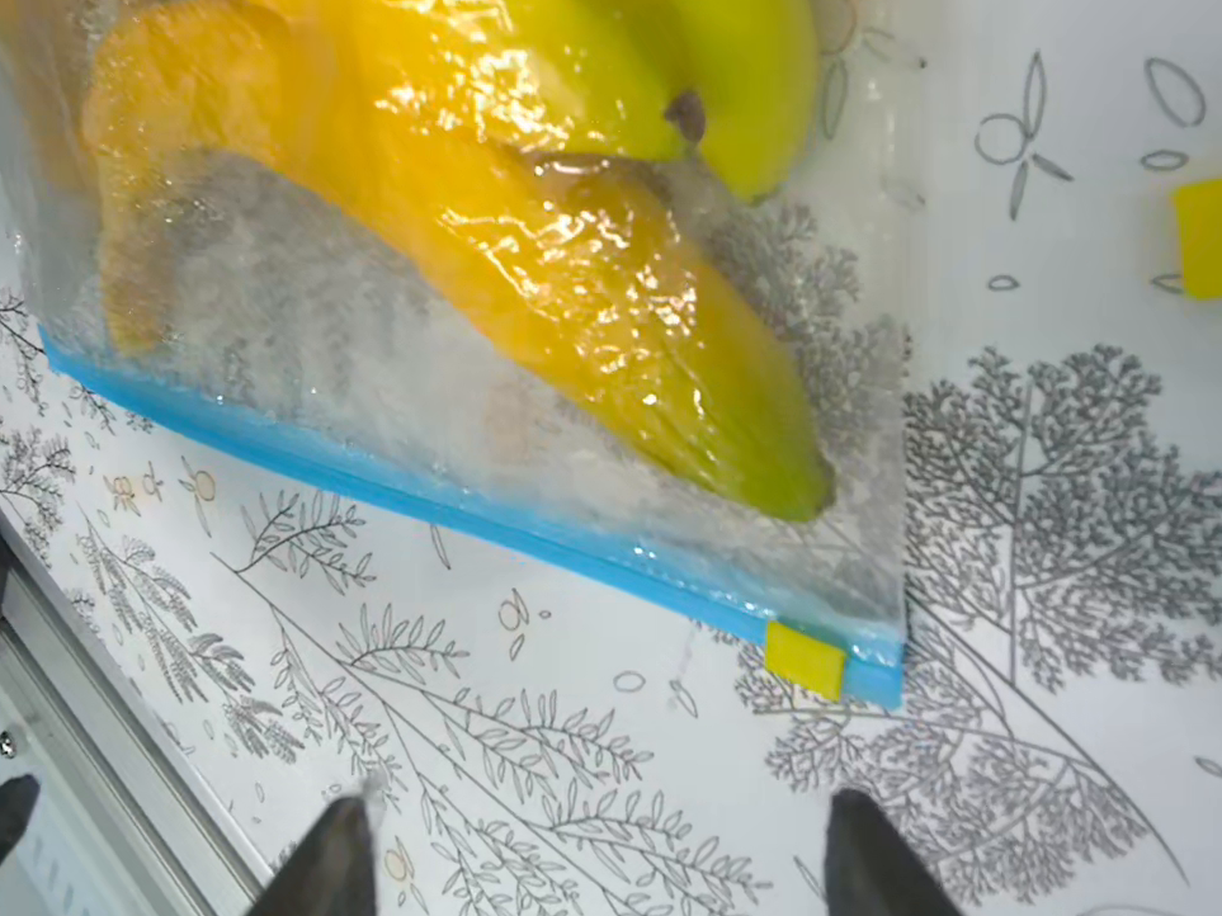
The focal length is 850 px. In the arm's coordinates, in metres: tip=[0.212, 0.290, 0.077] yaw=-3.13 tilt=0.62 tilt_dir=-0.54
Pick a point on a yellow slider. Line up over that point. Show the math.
Yellow slider: at (806, 660)
Where the gripper would land: (774, 627)
Offset right in the image ≈ 0.007 m
Offset up in the image ≈ -0.004 m
Image right, in the arm's axes = (cos(yaw), sin(yaw)) = (cos(-3.13), sin(-3.13)) = (-1.000, -0.012)
Image up, in the arm's axes = (-sin(yaw), cos(yaw)) = (0.012, -1.000)
Move = offset right · image right + offset up · image up = 0.007 · (-1.000, -0.012) + (-0.004) · (0.012, -1.000) = (-0.007, 0.004) m
Goal = tip + move = (0.212, 0.290) + (-0.007, 0.004) = (0.205, 0.294) m
Length of the move = √((-0.007)² + 0.004²) = 0.008 m
Already lined up (within 0.02 m)? 0.008 < 0.02, so yes
